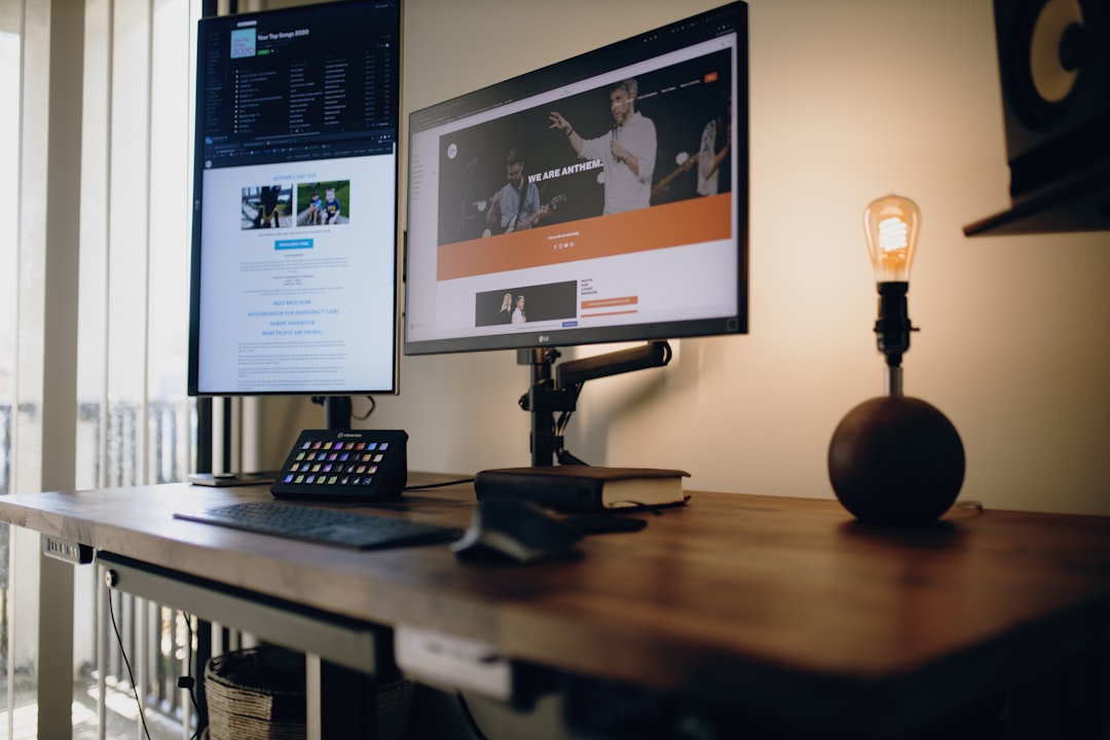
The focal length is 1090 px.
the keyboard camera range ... 103.8 cm.
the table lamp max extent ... 32.9 cm.
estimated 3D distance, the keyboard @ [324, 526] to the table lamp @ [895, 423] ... 57.0 cm.
